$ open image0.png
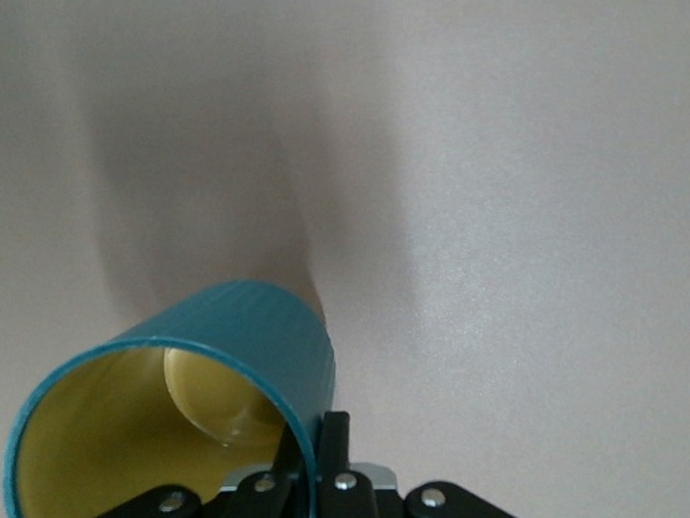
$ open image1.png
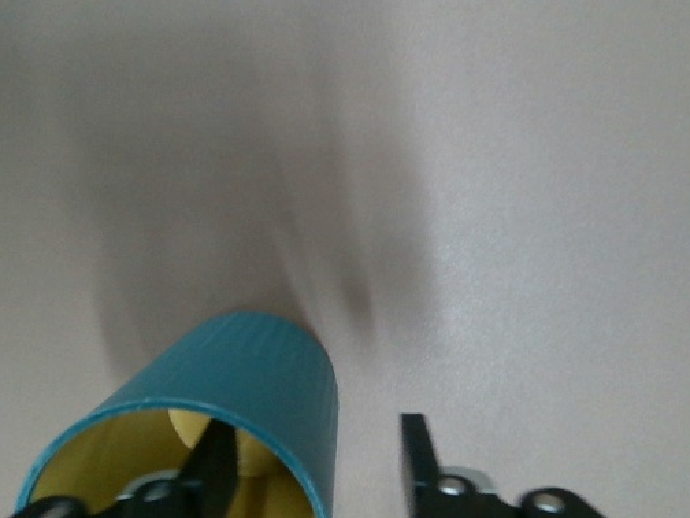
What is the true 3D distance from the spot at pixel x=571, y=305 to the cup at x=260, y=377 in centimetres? Just about 13.3 centimetres.
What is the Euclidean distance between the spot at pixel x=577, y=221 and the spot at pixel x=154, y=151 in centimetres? Around 17.1 centimetres.
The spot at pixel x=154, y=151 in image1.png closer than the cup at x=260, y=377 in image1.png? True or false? false
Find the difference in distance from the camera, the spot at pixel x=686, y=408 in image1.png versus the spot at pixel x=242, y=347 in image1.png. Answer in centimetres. 4.7 centimetres more distance.
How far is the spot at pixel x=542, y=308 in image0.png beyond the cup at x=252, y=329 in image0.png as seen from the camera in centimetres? 7.7 centimetres.
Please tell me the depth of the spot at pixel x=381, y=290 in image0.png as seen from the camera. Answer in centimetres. I'd say 24.0 centimetres.
